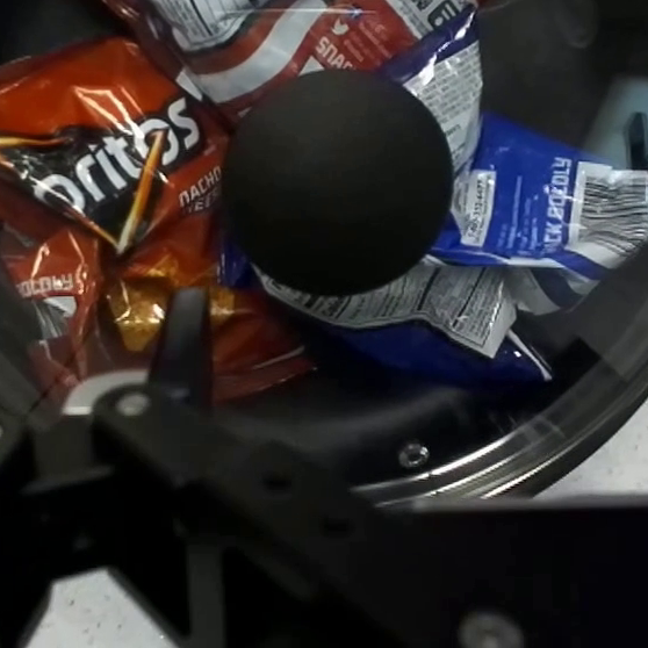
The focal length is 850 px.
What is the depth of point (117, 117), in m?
0.274
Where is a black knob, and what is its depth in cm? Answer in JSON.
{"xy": [337, 187], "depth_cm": 20.8}
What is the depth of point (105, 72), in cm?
27.7
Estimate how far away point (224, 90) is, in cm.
27.1
